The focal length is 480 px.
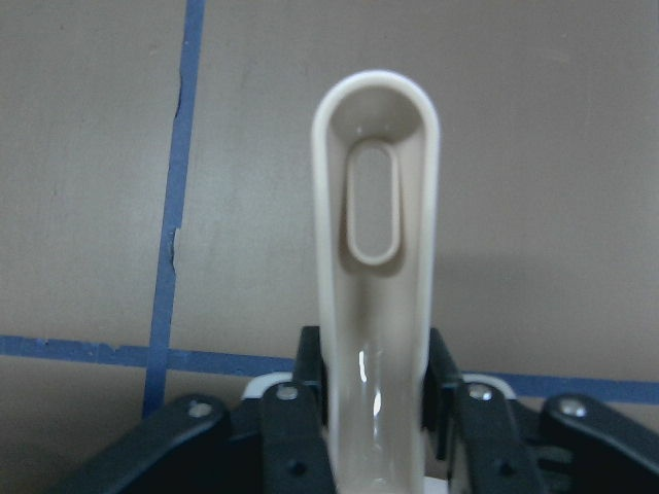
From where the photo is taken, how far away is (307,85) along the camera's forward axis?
9.92 inches

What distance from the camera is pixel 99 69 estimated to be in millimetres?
267

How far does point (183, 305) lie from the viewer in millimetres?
235

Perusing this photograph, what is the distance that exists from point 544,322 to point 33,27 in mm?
322

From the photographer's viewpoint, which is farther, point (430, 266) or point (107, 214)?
point (107, 214)

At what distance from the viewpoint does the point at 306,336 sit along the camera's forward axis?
0.144 metres

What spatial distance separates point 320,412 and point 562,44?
22.6 cm

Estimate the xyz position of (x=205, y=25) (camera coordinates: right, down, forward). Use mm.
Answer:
(-72, -123, 265)

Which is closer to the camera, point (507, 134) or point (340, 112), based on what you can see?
point (340, 112)

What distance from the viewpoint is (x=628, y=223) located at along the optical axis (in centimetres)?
22.2

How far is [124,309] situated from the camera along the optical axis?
0.238m

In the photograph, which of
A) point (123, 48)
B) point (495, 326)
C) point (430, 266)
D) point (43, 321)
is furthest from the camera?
point (123, 48)

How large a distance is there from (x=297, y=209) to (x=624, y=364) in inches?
6.53

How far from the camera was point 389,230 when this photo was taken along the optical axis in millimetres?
230

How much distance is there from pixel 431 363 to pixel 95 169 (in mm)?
212

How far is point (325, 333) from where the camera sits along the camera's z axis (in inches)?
5.28

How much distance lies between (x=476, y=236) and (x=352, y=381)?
0.351ft

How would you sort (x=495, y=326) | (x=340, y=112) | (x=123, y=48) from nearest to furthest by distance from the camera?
(x=340, y=112) < (x=495, y=326) < (x=123, y=48)

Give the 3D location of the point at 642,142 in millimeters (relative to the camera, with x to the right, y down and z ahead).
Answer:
(149, -50, 229)

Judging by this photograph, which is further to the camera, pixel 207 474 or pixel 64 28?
pixel 64 28

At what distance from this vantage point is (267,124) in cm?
25.0

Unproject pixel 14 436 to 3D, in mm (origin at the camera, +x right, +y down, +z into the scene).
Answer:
(-155, 93, 231)
